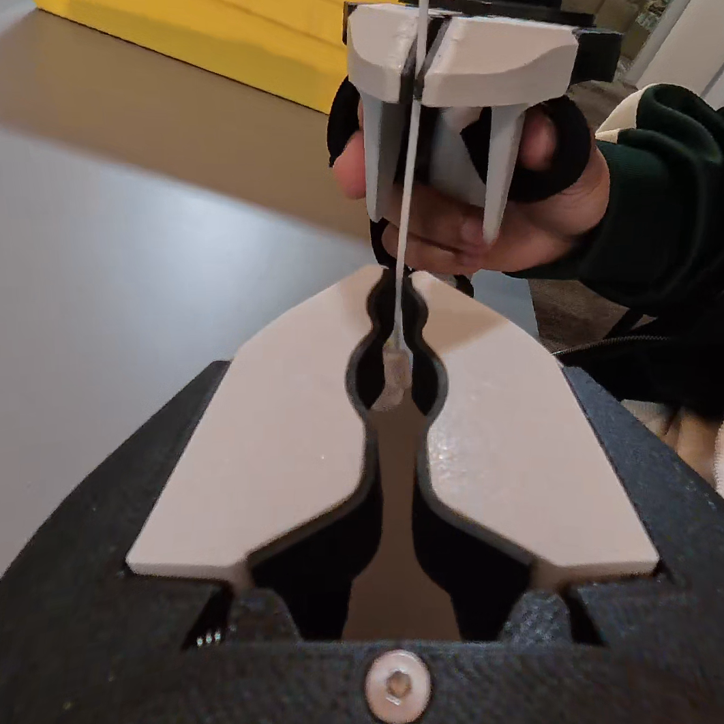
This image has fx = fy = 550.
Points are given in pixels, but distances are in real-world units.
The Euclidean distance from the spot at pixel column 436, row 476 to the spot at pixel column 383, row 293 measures 5 centimetres.
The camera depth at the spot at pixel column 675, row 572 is 6 centimetres.
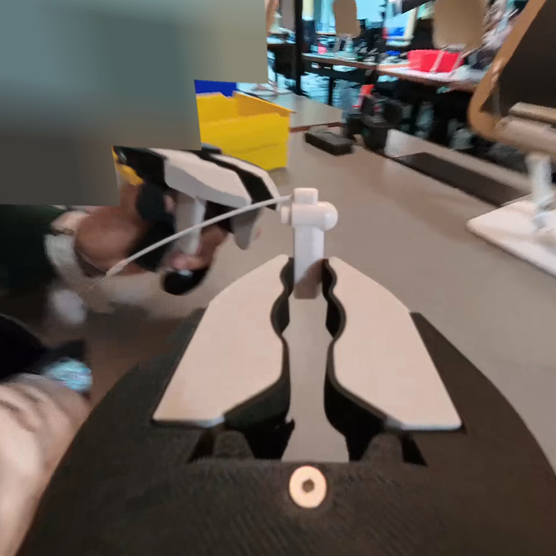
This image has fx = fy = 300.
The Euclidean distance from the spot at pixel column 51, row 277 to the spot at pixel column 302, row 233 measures 31 centimetres.
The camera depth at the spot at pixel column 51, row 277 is 33 centimetres.
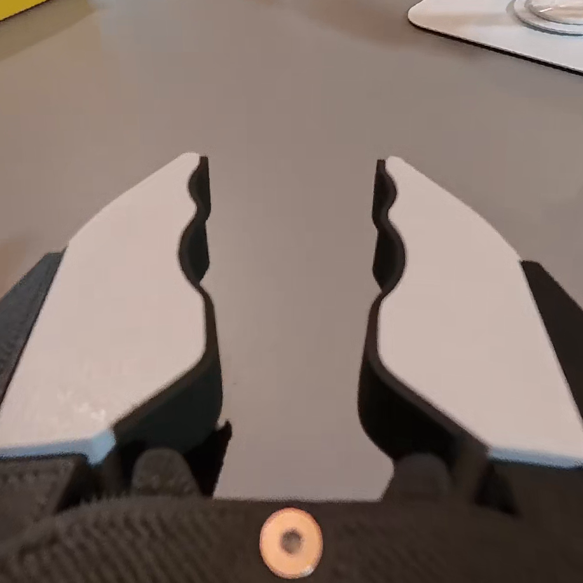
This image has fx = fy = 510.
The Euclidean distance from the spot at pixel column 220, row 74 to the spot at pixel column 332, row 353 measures 25 centimetres.
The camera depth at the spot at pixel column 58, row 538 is 6 centimetres.
